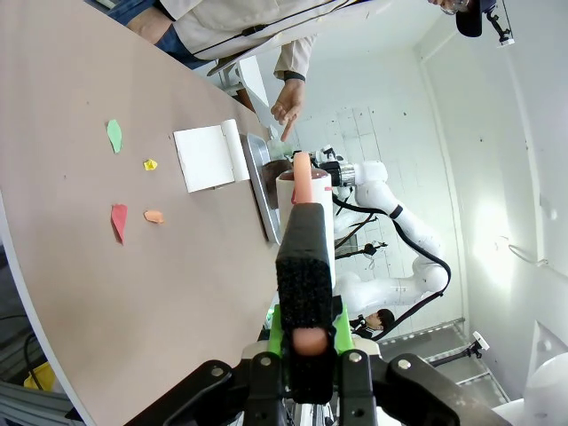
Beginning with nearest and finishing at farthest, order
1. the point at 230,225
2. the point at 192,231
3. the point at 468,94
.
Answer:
the point at 192,231 < the point at 230,225 < the point at 468,94

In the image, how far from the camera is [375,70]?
146.99 inches

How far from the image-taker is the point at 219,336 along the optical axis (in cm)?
48.5

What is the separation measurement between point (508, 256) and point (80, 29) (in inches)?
129.38

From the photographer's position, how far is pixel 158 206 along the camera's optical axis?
0.398 m

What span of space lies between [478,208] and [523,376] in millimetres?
1848

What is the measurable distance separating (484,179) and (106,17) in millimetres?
3313

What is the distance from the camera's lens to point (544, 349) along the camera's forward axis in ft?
6.404

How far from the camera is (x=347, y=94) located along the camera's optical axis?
3.869 meters

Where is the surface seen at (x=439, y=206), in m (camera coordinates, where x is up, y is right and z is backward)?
(0.305, 1.929, -3.832)

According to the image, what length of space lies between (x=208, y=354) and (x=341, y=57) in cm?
423.2

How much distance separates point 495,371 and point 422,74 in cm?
381.0

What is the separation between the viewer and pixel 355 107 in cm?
387.9

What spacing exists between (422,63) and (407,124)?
859 mm

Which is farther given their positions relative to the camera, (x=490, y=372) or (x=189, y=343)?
(x=490, y=372)

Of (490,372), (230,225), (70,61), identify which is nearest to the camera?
(70,61)

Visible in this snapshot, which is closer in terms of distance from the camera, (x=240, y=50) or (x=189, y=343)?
(x=189, y=343)

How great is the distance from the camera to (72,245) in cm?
23.4

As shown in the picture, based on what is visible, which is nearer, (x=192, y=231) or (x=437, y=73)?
(x=192, y=231)

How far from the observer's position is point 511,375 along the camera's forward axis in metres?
2.568

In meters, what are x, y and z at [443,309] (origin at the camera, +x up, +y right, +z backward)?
(-1.113, 2.147, -4.066)

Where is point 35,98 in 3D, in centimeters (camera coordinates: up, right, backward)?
(11.5, -22.3, -20.0)

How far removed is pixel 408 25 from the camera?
2.919 m
